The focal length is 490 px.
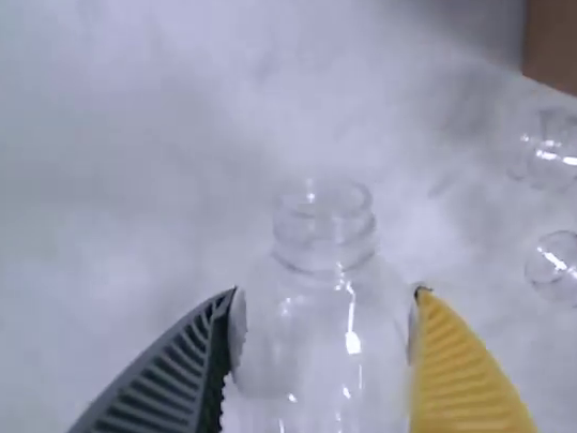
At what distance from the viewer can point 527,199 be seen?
14.8 centimetres

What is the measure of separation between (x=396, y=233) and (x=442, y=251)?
0.055ft

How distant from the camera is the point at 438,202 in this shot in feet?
0.490

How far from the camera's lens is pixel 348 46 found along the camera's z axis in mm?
130

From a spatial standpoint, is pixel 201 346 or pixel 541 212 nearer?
pixel 201 346

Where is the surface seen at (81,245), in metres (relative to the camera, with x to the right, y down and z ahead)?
(-0.066, 0.009, 0.156)

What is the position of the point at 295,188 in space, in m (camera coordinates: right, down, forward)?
(0.002, -0.009, 0.147)

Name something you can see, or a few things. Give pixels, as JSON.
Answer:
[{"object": "uncapped bottle", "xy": [322, 227]}]

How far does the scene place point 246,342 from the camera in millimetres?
118

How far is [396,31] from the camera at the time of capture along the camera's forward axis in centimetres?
12.9

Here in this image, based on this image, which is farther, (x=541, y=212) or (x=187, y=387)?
(x=541, y=212)

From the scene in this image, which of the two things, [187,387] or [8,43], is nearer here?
[187,387]

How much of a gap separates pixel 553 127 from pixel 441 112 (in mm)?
32

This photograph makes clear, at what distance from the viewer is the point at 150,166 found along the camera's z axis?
14.5cm

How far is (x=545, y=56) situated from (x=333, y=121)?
55mm

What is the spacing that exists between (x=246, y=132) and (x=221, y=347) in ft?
0.204

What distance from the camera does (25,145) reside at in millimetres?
142

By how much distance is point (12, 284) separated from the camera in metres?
0.163
